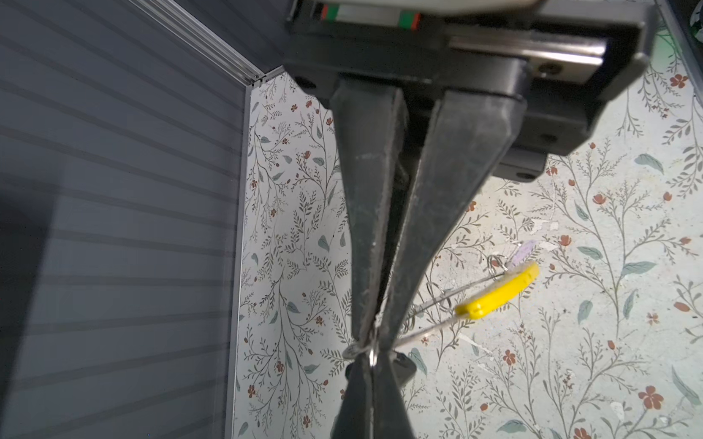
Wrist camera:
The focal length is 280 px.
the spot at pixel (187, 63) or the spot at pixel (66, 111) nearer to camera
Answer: the spot at pixel (66, 111)
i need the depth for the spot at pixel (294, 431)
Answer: 46.5 centimetres
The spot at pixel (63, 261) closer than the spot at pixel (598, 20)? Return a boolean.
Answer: false
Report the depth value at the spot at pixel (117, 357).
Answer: 45.1 centimetres
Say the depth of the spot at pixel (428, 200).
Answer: 7.8 centimetres
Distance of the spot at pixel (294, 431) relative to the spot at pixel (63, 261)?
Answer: 40.1 centimetres
